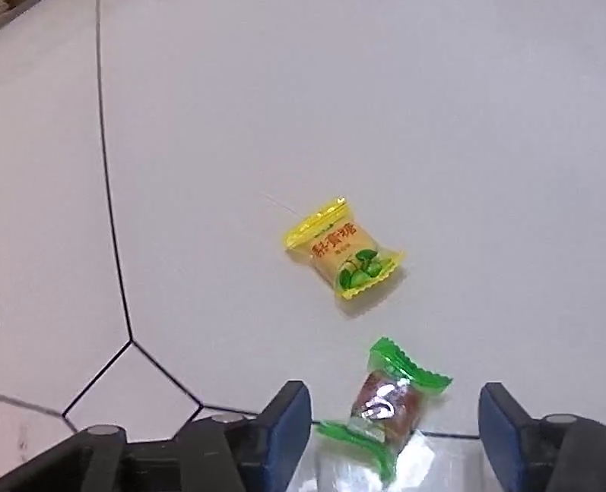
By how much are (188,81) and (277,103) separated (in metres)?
0.06

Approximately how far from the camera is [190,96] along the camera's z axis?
0.32m

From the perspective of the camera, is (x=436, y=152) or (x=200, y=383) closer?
(x=200, y=383)

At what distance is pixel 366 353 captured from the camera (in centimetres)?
21.5

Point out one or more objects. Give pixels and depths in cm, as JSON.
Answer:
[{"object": "green wrapper", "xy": [384, 409], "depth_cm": 18.0}, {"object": "white bench", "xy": [564, 117], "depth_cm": 27.6}]

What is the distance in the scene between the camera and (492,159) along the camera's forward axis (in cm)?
26.3

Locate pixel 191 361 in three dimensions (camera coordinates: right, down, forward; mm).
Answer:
(-46, 46, 223)

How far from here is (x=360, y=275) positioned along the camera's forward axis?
0.731 ft

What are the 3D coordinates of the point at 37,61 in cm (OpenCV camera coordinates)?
(-20.0, -13.4, 37.0)

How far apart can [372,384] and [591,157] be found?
0.17 m

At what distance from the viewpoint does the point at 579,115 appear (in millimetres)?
275

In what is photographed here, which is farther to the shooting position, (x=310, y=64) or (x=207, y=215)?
(x=310, y=64)

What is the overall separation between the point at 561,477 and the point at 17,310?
9.72 inches

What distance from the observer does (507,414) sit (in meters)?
0.12

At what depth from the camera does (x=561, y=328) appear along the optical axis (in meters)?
0.21

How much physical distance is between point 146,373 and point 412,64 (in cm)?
22.0

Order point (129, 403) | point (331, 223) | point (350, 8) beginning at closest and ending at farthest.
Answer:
point (129, 403) → point (331, 223) → point (350, 8)

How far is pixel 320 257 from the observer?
0.749 ft
